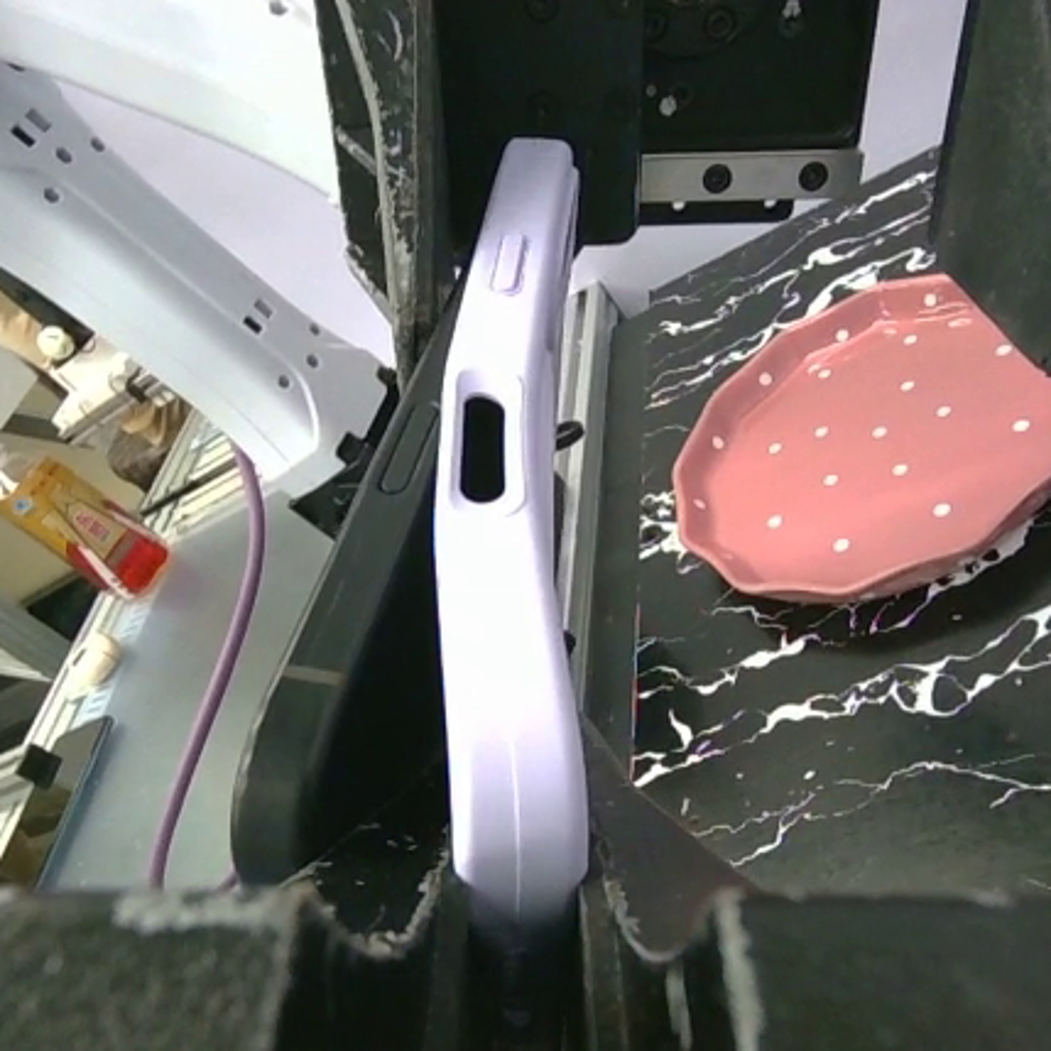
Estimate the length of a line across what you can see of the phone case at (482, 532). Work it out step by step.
Physical size: about 1.2 cm
Edges: (434, 533), (552, 532)
Size in pixels = sqrt((552 - 434)^2 + (533 - 532)^2) = 118 px
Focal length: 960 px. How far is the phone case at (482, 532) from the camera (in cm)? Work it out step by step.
Distance from the camera = focal length * physical size / size in pixels = 960 * 1.2 / 118 = 9.8 cm
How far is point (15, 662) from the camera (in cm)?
227.7
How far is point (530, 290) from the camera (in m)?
0.131
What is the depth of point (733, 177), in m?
0.199
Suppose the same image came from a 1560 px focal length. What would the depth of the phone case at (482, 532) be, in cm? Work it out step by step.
Distance from the camera = focal length * physical size / size in pixels = 1560 * 1.2 / 118 = 15.9 cm
